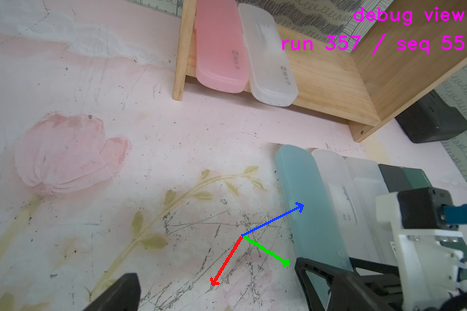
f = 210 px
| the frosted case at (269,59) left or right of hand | right |
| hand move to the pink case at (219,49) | 0.9 in to the left / 3.8 in up / 10.7 in forward |
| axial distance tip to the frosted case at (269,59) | 11.9 in |
